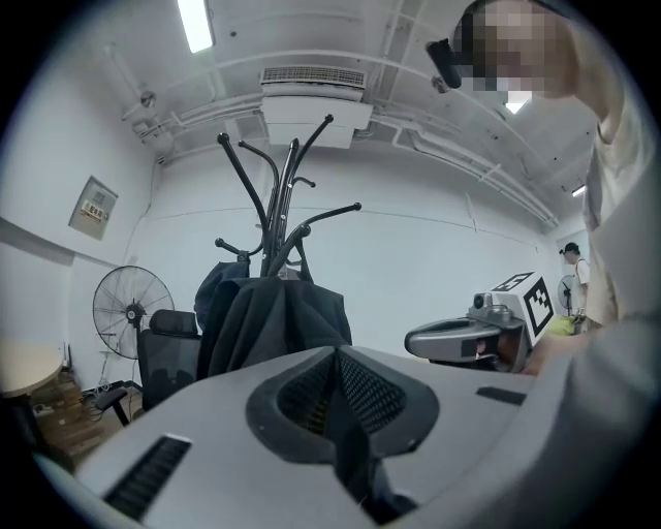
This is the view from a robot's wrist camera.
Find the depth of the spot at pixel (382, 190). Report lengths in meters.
That's 1.563 m.

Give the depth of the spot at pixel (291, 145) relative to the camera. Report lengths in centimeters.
Its depth is about 40.4 cm.

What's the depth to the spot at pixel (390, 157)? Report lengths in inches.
66.5 in, roughly.

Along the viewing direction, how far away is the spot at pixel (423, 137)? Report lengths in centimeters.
The depth is 115.9 cm.

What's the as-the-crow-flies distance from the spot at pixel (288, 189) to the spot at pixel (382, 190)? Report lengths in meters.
Estimated: 1.514 m.

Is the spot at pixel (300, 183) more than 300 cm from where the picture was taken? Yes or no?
no

